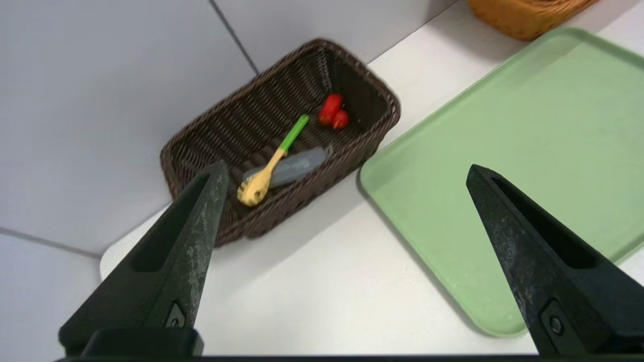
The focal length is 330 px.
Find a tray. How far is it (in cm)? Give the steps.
Position in the image: (544, 123)
Endpoints: (474, 84), (590, 244)
Size in pixels = √((590 - 474)² + (244 - 84)²) = 198 px
Actual size ≈ 25.1 cm
Distance = focal length × actual size / size in pixels = 330 × 25.1 / 198 = 41.8 cm
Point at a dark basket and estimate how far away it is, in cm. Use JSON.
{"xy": [235, 134], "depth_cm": 49.7}
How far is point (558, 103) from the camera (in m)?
0.42
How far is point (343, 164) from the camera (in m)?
0.38
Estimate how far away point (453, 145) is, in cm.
44.0
